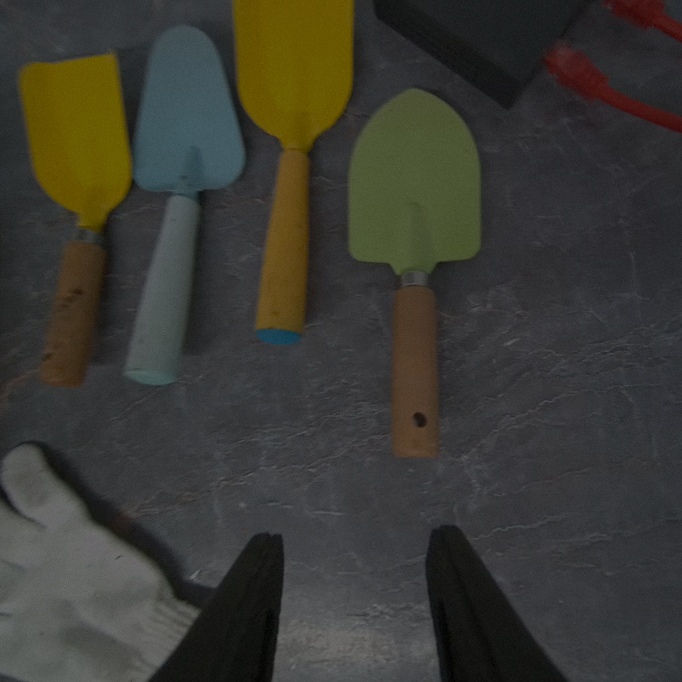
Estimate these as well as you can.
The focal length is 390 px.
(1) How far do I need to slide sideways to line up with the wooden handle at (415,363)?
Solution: Right by 29 millimeters
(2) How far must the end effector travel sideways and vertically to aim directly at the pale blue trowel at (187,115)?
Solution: Left by 106 millimeters / up by 95 millimeters
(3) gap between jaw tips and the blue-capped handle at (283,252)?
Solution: 154 millimeters
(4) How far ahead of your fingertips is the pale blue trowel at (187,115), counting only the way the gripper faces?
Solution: 212 millimeters
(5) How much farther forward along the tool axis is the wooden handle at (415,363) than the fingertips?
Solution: 108 millimeters
